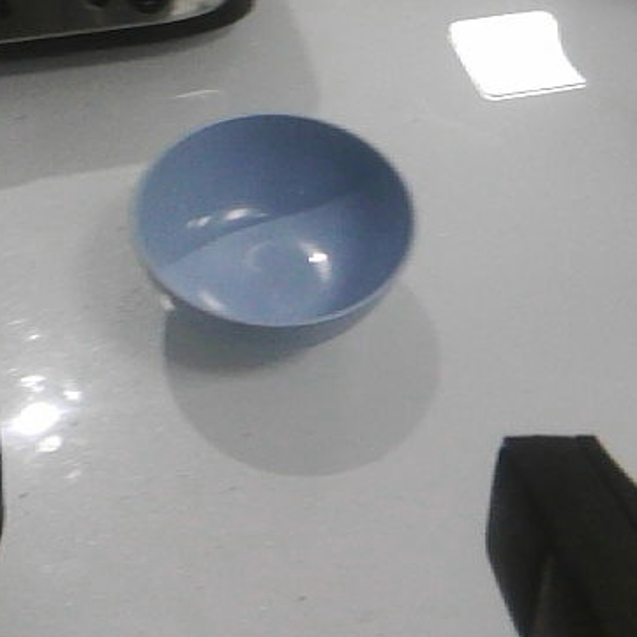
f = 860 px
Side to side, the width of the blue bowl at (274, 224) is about 13cm.
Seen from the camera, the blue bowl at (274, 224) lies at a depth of 46cm.
